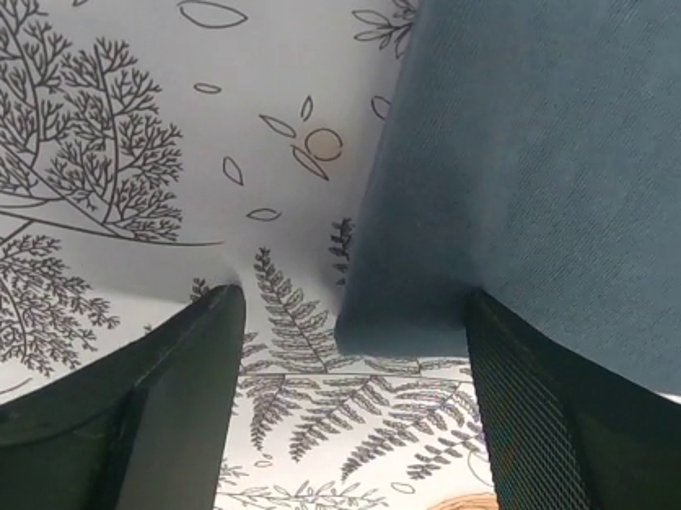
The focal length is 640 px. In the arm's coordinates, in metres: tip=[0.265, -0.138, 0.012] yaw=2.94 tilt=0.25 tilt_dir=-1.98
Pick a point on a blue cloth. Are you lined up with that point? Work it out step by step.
Blue cloth: pixel (634, 147)
Where the gripper would land: (349, 304)
Error right in the picture ≈ 0.056 m
Error up in the picture ≈ 0.042 m
Picture right, in the arm's axes = (cos(yaw), sin(yaw)) = (cos(2.94), sin(2.94)) = (-0.980, 0.200)
Picture up, in the arm's axes = (-sin(yaw), cos(yaw)) = (-0.200, -0.980)
Move = error right × picture right + error up × picture up = 0.056 × (-0.980, 0.200) + 0.042 × (-0.200, -0.980) = (-0.063, -0.030) m
Target = tip + move = (0.265, -0.138) + (-0.063, -0.030) = (0.202, -0.168) m
Length of the move = √((-0.063)² + (-0.030)²) = 0.070 m
Lined up (within 0.02 m)? 0.070 ≥ 0.02, so no
